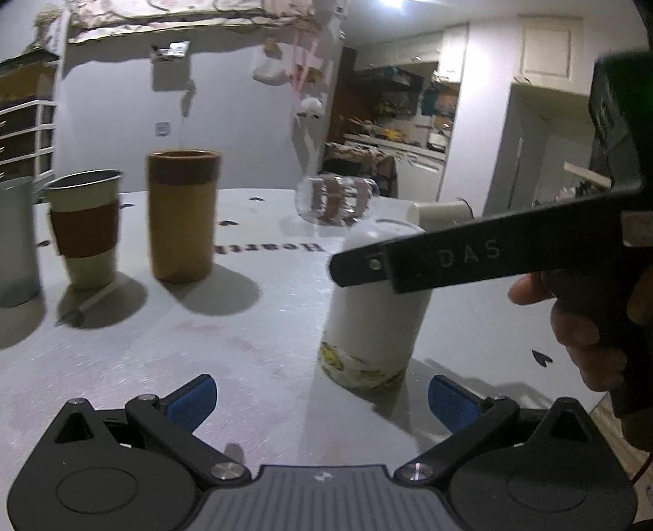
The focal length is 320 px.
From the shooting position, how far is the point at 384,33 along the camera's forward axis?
2361 millimetres

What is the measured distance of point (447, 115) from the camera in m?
2.08

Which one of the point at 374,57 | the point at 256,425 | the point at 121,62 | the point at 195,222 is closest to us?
the point at 256,425

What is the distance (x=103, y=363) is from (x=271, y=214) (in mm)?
398

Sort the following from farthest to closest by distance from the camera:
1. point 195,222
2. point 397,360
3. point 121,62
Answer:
point 121,62 > point 195,222 > point 397,360

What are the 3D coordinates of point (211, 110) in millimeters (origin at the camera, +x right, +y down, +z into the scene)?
(-439, -617, 1092)

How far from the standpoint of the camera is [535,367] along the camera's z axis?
0.25 meters

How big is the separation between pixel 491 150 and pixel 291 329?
6.252ft

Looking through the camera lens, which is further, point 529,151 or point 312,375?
point 529,151

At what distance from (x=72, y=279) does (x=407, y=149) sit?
2.57m

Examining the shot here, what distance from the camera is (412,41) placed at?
7.390 ft

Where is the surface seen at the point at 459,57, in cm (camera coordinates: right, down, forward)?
(92.9, -151.3, 178.3)

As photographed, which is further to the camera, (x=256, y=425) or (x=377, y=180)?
(x=377, y=180)

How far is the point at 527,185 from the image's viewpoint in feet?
5.97

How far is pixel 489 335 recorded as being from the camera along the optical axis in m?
0.29

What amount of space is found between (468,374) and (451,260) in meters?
0.17

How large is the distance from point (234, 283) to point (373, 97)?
12.229 feet

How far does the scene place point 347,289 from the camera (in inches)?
6.96

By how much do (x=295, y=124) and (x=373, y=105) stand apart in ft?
8.62

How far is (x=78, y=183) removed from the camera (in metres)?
0.25

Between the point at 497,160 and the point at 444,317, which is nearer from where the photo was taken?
the point at 444,317

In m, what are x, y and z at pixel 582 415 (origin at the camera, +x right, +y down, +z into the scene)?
(0.077, 0.042, 0.065)

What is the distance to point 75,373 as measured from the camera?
0.512ft
